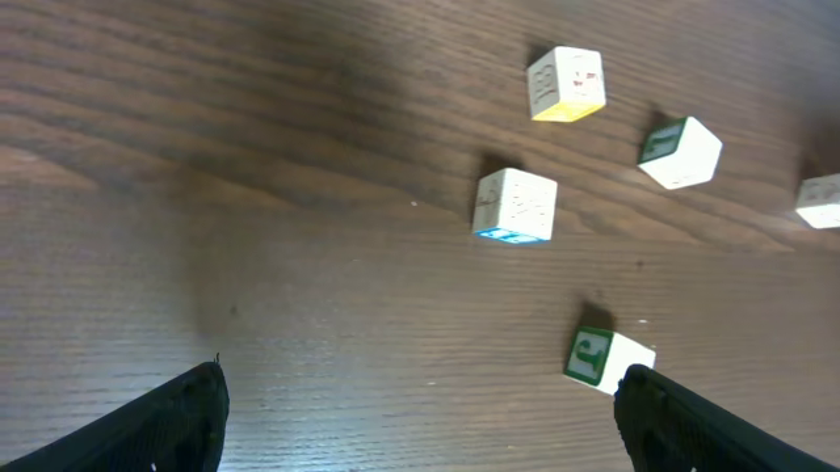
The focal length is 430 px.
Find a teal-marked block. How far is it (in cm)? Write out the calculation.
Position in the image: (515, 206)
Edge pixels: (475, 200), (554, 212)
Size in the image = sqrt((554 - 475)^2 + (212 - 200)^2) = 80 px
Real size: about 4.1 cm
Distance = focal length * real size / size in the image = 430 * 4.1 / 80 = 22.0 cm
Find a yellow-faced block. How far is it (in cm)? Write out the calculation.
Position in the image: (567, 83)
Edge pixels: (528, 88), (604, 80)
Size in the image = sqrt((604 - 528)^2 + (88 - 80)^2) = 76 px
Real size: about 4.0 cm
Distance = focal length * real size / size in the image = 430 * 4.0 / 76 = 22.6 cm
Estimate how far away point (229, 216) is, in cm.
18.6
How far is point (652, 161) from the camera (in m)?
0.263
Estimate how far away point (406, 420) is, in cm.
20.6
